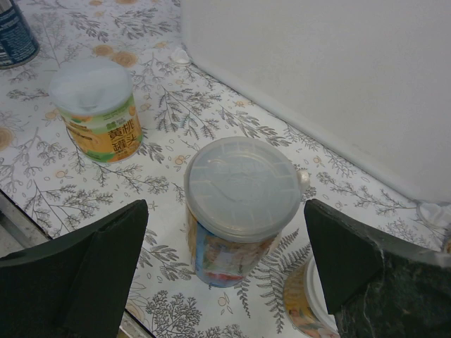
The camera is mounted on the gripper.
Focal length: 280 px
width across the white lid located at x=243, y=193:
6.3 cm.
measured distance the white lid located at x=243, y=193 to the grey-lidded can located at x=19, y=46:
41.0 cm.
